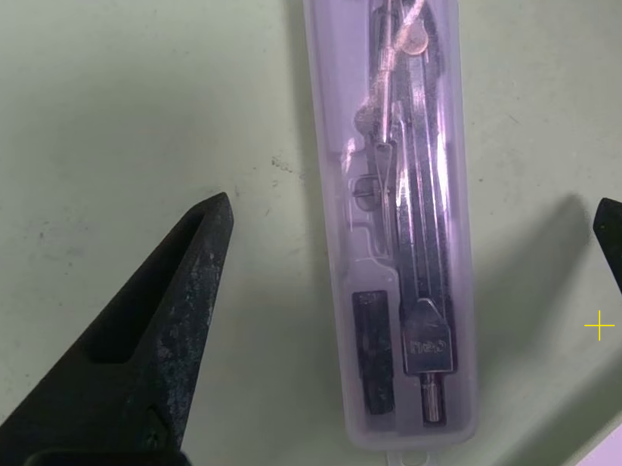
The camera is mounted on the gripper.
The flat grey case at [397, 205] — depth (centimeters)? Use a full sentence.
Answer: Looking through the camera, the flat grey case at [397, 205] is about 11.9 cm away.
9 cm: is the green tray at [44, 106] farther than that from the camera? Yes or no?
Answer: yes
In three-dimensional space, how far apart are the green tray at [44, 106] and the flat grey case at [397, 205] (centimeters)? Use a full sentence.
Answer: The straight-line distance between the green tray at [44, 106] and the flat grey case at [397, 205] is 9.8 cm.
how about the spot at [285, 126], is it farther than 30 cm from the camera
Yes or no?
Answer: no
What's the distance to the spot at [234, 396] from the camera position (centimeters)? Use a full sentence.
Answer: The depth of the spot at [234, 396] is 14.6 cm.
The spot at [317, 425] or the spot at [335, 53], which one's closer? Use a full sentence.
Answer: Between the spot at [335, 53] and the spot at [317, 425], the one more in the foreground is the spot at [335, 53].
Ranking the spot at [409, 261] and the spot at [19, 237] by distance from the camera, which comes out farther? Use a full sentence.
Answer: Out of the spot at [409, 261] and the spot at [19, 237], the one further from the camera is the spot at [19, 237].
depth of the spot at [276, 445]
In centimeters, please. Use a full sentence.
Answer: Relative to the camera, the spot at [276, 445] sits at a depth of 14.7 cm.
